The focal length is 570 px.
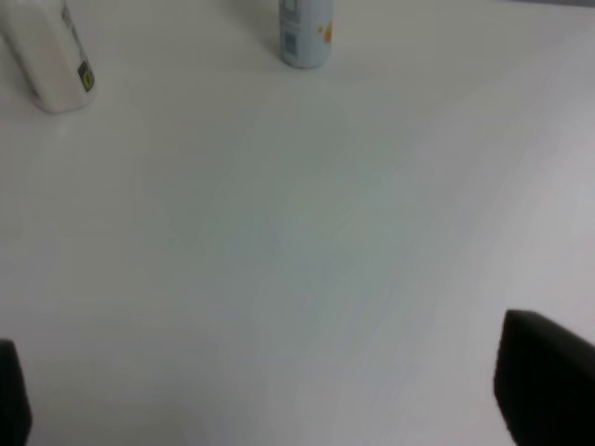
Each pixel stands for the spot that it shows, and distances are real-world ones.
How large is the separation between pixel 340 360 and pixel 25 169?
0.309 meters

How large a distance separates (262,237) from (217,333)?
0.281 feet

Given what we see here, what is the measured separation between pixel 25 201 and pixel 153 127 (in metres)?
0.123

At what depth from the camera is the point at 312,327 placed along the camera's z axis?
40.0 cm

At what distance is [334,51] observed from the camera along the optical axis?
572mm

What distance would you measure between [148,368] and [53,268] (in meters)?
0.114

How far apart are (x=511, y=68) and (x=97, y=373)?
45.9cm

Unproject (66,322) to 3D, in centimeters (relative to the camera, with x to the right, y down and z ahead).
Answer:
(-16.5, 6.1, 40.2)

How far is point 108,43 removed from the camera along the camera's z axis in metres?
0.578

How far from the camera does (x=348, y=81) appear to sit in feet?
1.797

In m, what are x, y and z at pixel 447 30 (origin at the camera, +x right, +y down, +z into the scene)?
(0.148, -0.211, 0.591)

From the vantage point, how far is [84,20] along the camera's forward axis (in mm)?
598

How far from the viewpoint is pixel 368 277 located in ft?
1.390

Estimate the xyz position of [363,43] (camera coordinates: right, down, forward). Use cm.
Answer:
(6.1, -19.4, 58.0)

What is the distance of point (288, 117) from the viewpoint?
0.519m

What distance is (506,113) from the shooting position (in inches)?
20.57

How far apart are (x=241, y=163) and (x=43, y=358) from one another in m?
0.214

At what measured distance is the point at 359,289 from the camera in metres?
0.417

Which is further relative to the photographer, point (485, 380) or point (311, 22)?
point (311, 22)

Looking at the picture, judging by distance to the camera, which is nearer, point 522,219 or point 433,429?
point 433,429
